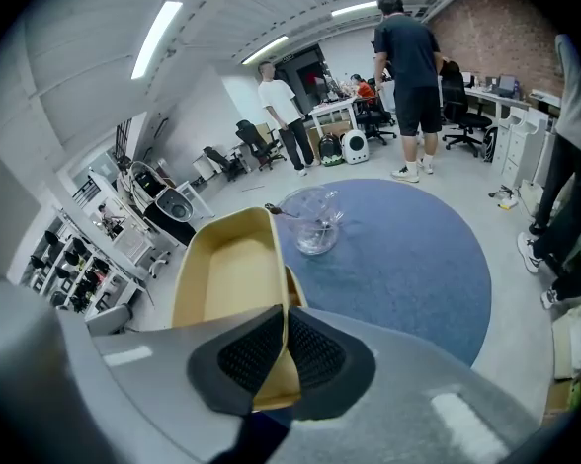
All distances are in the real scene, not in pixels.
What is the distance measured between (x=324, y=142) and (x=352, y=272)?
2.048 meters

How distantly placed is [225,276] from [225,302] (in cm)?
2.9

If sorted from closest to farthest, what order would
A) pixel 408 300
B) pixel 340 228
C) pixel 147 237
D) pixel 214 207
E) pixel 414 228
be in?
pixel 408 300 → pixel 414 228 → pixel 340 228 → pixel 147 237 → pixel 214 207

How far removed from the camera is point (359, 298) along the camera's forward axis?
0.598 ft

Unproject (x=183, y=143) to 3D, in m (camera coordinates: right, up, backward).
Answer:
(-3.209, 2.697, -3.537)

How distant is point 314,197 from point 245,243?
15.7cm

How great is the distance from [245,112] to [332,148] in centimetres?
260.8

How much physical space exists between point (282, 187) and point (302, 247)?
198.9 centimetres

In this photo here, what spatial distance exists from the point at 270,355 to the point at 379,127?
372.4 centimetres

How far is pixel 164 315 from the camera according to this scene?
1.184 meters

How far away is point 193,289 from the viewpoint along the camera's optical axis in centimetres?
14.0

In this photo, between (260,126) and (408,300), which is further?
(260,126)

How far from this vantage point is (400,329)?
0.135 meters

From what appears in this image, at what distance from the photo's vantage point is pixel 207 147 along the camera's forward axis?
2.857m

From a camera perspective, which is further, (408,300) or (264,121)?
(264,121)

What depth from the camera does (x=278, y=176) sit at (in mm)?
2482

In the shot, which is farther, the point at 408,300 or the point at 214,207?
the point at 214,207

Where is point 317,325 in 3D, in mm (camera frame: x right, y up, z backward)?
(17, -57, -82)

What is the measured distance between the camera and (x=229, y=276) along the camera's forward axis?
0.517 ft

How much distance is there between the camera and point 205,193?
147.69 inches

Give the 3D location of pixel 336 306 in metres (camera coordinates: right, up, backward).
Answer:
(0.064, -0.102, -0.188)

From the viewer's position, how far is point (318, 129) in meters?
1.855

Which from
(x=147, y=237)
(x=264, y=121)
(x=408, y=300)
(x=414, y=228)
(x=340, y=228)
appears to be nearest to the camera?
(x=408, y=300)
